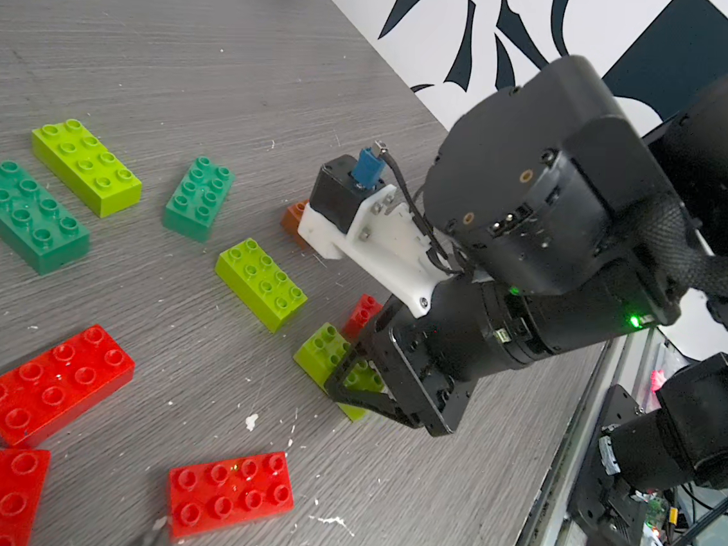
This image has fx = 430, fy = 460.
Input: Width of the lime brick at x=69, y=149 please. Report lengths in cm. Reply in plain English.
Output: From the image, the width of the lime brick at x=69, y=149 is estimated at 4 cm.
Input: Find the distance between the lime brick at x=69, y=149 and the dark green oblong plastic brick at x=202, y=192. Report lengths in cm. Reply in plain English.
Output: distance from the lime brick at x=69, y=149 to the dark green oblong plastic brick at x=202, y=192 is roughly 9 cm
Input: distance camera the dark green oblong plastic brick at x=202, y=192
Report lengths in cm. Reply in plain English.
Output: The dark green oblong plastic brick at x=202, y=192 has a depth from the camera of 34 cm.
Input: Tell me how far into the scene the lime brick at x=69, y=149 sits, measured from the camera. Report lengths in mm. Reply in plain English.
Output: In this image, the depth of the lime brick at x=69, y=149 is roughly 296 mm.
